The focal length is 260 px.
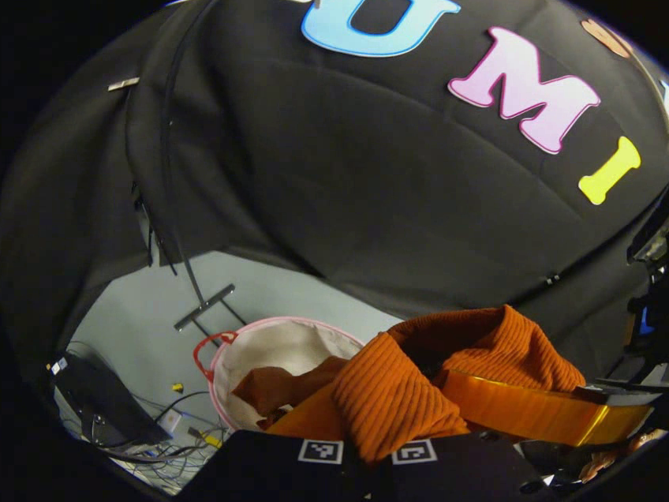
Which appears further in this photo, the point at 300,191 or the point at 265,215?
the point at 265,215

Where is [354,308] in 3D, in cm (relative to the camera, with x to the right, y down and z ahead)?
(9.1, 30.6, 115.8)

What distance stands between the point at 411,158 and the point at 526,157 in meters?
0.313

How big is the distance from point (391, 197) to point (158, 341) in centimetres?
105.5

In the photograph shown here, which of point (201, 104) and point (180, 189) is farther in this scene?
point (180, 189)

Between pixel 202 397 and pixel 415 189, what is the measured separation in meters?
1.055

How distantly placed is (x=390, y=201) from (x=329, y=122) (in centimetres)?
30.9

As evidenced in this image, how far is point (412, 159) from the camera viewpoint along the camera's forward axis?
1.912 ft

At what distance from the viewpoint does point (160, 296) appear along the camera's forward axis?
3.007 feet

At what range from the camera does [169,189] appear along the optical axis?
18.96 inches

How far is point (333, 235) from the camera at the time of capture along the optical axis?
900 millimetres

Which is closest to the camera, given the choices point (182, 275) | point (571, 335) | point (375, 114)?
point (375, 114)

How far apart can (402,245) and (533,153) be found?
0.545 meters

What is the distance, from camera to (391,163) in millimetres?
610

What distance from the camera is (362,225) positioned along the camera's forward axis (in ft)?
2.685

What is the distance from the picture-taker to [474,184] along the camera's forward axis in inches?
22.96

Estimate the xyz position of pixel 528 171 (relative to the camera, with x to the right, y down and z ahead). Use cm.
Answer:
(50.4, -25.2, 49.5)

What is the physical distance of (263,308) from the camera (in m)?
1.052

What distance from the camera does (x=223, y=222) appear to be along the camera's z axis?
1037mm

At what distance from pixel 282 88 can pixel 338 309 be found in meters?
1.005

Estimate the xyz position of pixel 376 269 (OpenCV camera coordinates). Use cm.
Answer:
(16.6, 8.3, 98.3)

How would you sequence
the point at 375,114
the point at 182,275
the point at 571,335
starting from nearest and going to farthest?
the point at 375,114
the point at 571,335
the point at 182,275

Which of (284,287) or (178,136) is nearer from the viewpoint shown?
(178,136)
